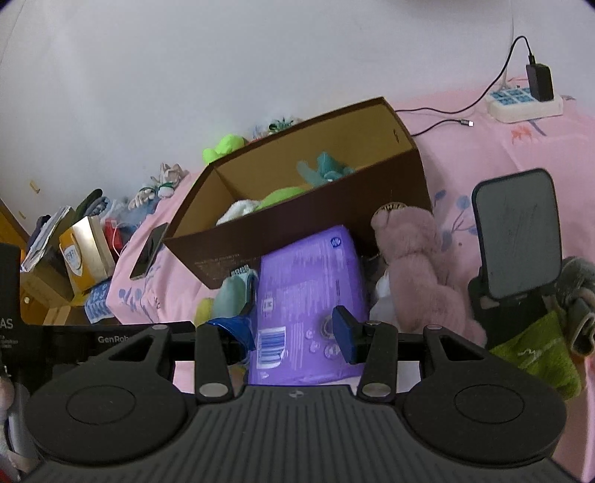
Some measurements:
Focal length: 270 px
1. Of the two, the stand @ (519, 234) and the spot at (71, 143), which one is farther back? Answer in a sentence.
From the camera's viewpoint, the farther of the stand @ (519, 234) and the spot at (71, 143) is the spot at (71, 143).
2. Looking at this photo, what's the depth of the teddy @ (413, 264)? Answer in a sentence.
Measured from the camera, the teddy @ (413, 264) is 17.5 cm away.
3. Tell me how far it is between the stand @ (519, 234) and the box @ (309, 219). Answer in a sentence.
A string stretched from the stand @ (519, 234) to the box @ (309, 219) would measure 19.0 cm.
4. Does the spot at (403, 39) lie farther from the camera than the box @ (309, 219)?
Yep.
